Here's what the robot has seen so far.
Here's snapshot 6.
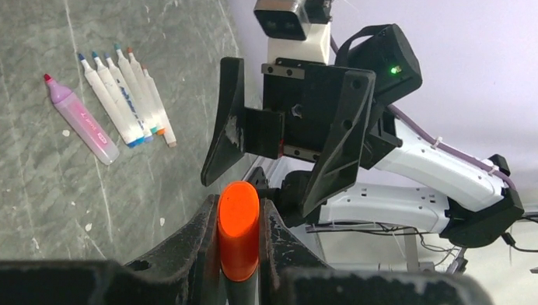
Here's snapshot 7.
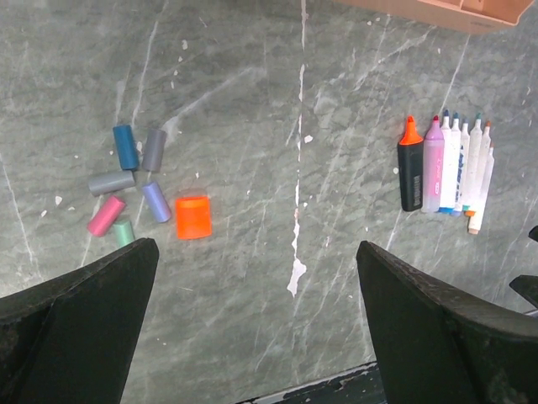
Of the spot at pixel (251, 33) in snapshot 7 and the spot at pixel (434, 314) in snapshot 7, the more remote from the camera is the spot at pixel (251, 33) in snapshot 7.
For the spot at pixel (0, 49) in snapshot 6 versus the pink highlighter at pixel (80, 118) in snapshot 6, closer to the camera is the spot at pixel (0, 49) in snapshot 6.
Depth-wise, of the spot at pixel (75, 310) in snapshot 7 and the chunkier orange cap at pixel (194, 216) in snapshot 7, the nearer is the spot at pixel (75, 310) in snapshot 7.
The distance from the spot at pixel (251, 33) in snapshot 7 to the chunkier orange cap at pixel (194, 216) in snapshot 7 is 152 millimeters.
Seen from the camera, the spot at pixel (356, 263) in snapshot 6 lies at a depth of 1036 millimeters.
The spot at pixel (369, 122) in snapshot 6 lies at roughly 395 millimeters from the camera.
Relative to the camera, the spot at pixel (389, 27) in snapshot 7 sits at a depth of 342 millimeters.
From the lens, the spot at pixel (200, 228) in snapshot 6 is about 101 millimeters away.
